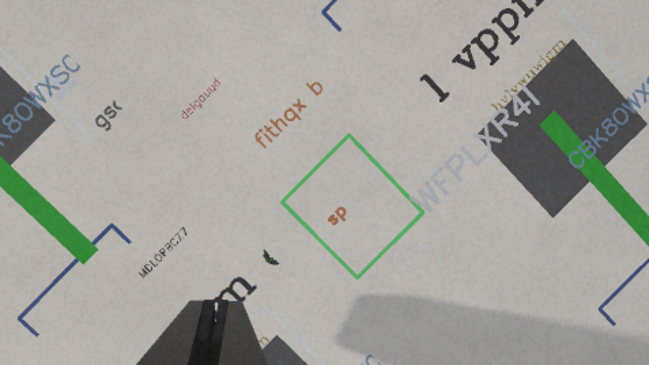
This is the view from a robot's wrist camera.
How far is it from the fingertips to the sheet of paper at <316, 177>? about 4cm
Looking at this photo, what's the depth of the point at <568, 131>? about 16cm
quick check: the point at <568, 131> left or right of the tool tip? right
